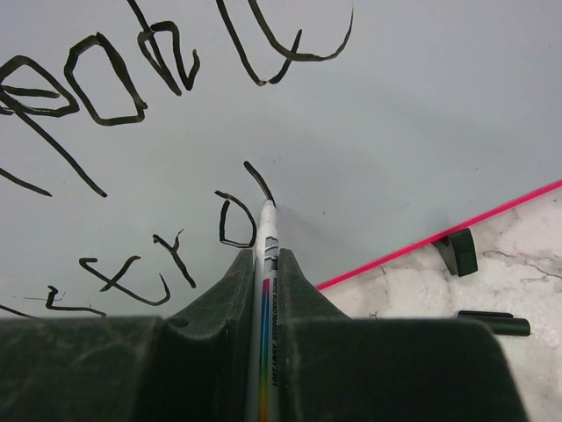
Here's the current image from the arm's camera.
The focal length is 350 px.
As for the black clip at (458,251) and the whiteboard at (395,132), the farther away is the black clip.
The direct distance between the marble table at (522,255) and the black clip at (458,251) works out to 2 inches.
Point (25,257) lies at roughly 7 inches from the camera.
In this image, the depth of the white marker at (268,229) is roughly 6 inches.
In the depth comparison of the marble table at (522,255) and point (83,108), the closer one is point (83,108).
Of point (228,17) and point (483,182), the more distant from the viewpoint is point (483,182).
